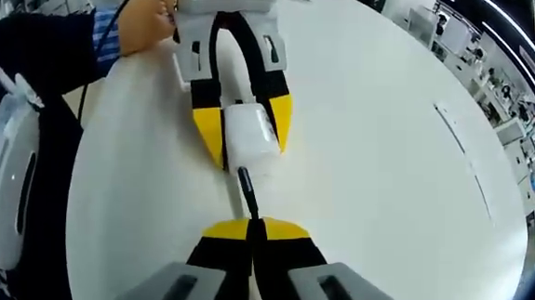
Prompt: In pixel coordinates with the origin at the top-left and y increasing downward, which has the larger y value: the plug or the adapter?
Response: the plug

Prompt: In OpenGL-style texture coordinates with v = 0 at the bottom of the image, which has the smaller v, the adapter or the plug?
Response: the plug

